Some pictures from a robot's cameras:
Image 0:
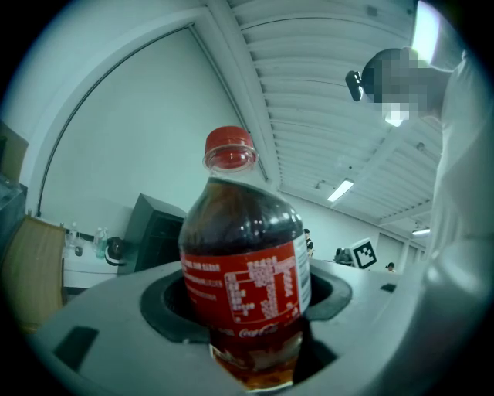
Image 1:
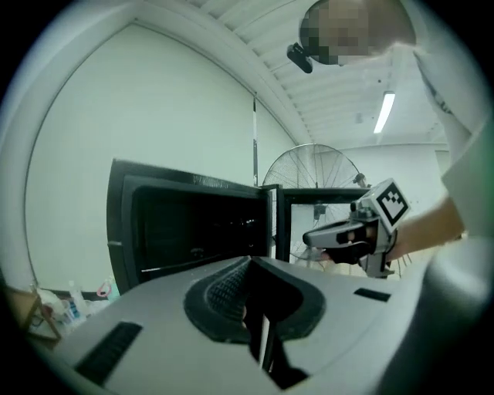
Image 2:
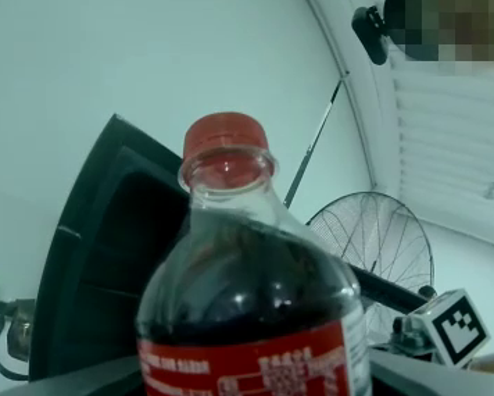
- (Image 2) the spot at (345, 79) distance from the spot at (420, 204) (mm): 2616
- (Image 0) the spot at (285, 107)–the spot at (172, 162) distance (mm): 1731
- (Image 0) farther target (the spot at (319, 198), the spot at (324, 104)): spot at (319, 198)
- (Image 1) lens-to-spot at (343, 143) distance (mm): 2543
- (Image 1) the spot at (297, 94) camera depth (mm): 1539
